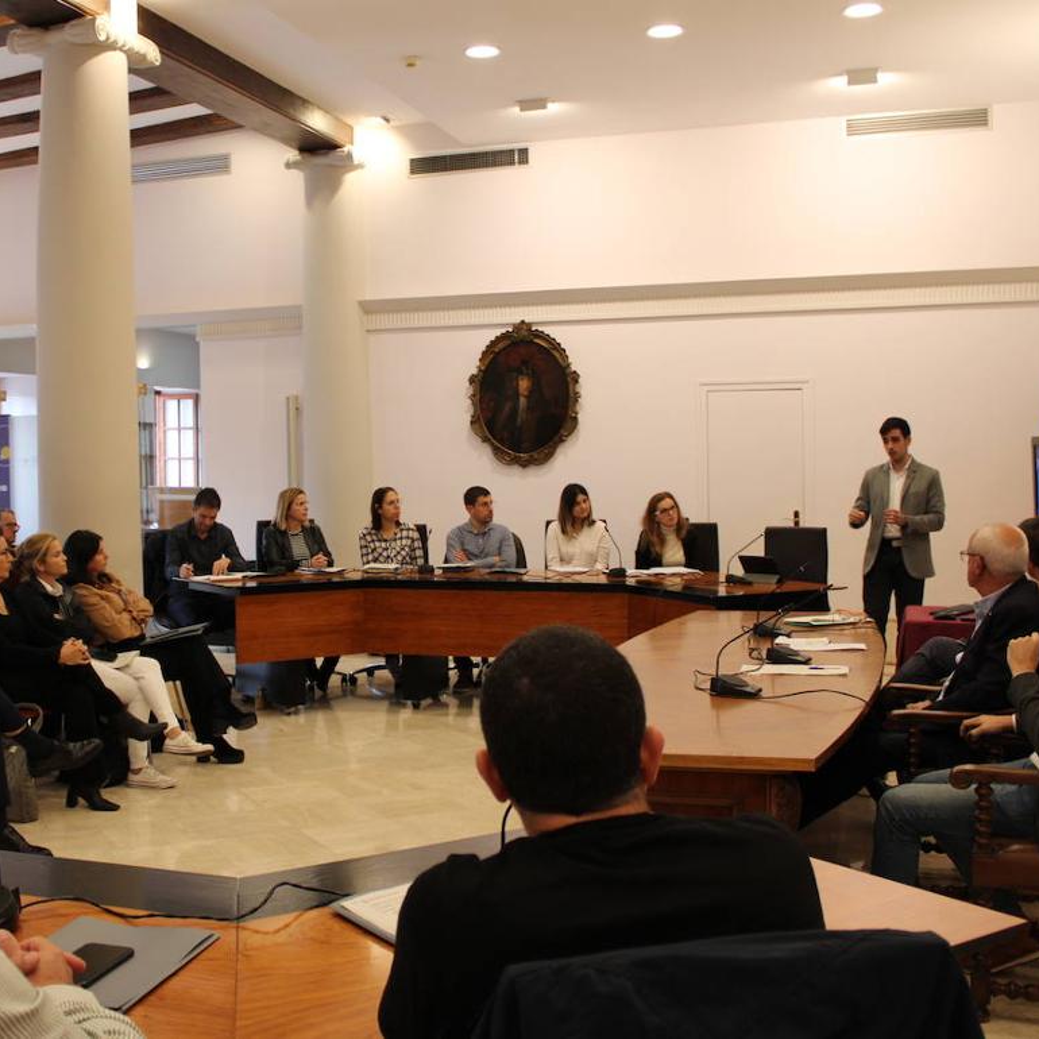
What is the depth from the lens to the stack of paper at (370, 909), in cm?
200.8
